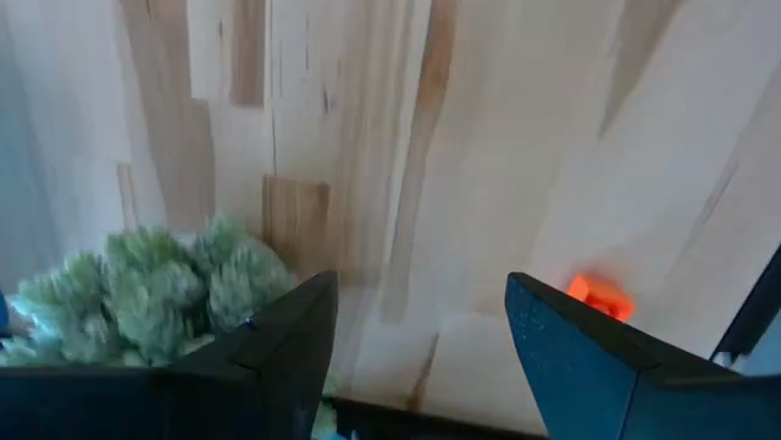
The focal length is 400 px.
In the left-right direction, how far is the orange block at (590, 289) from the fingers?
(A) 0.118 m left
(B) 0.118 m right
B
What forward distance along the tool axis separates the fingertips from the orange block at (590, 289)?
(A) 0.131 m
(B) 0.188 m
A
